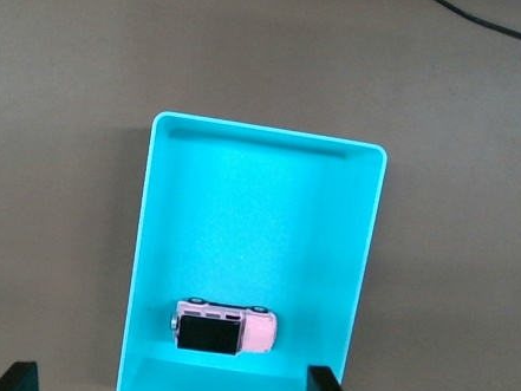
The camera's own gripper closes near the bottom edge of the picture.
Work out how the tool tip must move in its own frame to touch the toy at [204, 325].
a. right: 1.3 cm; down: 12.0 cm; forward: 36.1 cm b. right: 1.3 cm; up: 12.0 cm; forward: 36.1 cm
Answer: a. right: 1.3 cm; down: 12.0 cm; forward: 36.1 cm
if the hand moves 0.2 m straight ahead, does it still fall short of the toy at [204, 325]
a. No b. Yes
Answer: b. Yes
